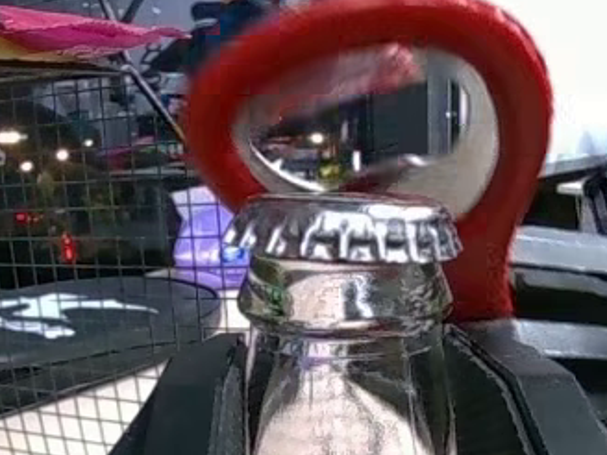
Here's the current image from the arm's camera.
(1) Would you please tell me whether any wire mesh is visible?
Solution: Yes, there is.
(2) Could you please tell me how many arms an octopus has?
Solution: An octopus has eight arms.
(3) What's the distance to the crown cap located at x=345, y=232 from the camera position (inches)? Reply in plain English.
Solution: Depth: 3.2 inches.
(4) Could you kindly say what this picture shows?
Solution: It shows a close-up of a capped glass bottle with a red bottle opener at its top.
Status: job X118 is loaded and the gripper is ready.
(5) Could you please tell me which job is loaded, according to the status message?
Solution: The loaded job is X118.
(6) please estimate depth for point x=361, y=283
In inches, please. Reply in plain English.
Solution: That's 3.3 inches.
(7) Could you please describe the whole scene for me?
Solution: A clear glass bottle with a silver crimped cap stands upright between dark gripper jaws, with a red bottle opener right behind and above it. To the left are a wire mesh, a dark rounded object with a white design, and something purple. The background is dark with some small lights on the left and brighter on the right.
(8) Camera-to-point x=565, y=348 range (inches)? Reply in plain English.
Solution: Roughly 4.9 inches.
